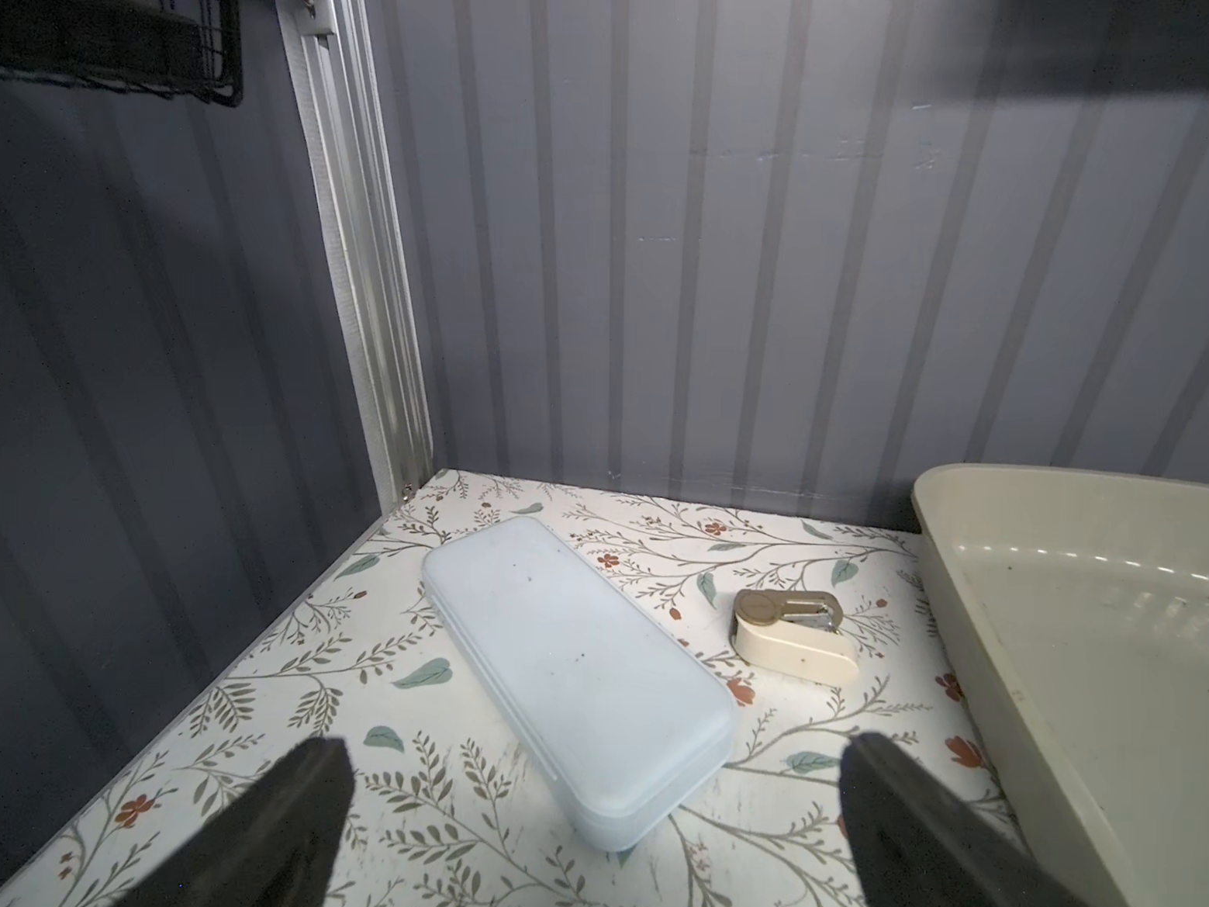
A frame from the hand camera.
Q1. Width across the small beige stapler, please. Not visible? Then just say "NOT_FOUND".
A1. 2.5 in

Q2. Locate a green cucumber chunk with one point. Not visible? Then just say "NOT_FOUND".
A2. NOT_FOUND

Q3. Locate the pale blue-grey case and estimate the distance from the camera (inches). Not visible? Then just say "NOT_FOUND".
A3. <569, 669>, 10.2 in

